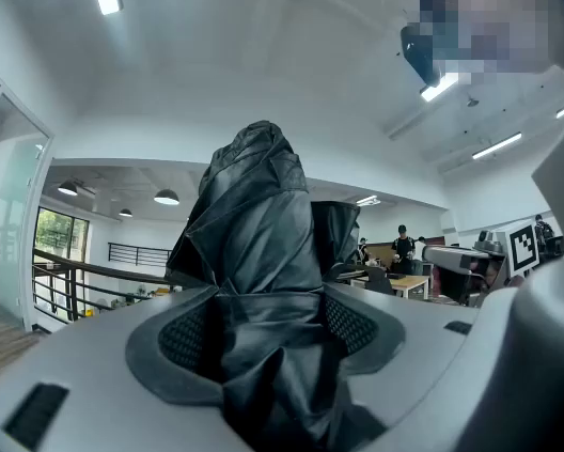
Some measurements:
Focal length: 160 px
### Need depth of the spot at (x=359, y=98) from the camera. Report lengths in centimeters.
215 centimeters

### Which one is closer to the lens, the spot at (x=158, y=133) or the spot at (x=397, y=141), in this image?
the spot at (x=158, y=133)

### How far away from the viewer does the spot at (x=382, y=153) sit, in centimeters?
261 centimeters

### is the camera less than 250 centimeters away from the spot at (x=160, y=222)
no

